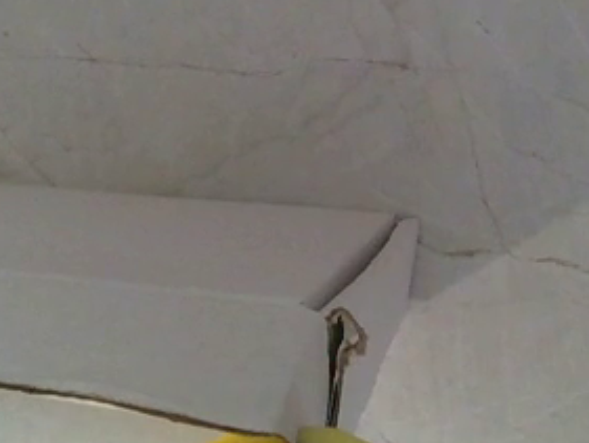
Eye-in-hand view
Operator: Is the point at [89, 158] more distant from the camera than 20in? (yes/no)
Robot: No.
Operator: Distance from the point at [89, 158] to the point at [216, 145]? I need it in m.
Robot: 0.043m.
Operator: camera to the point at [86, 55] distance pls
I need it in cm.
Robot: 25.0cm.
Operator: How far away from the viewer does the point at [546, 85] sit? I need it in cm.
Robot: 21.6cm.
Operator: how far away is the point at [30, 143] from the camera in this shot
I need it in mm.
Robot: 260mm.
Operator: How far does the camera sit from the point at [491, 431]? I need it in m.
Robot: 0.233m.
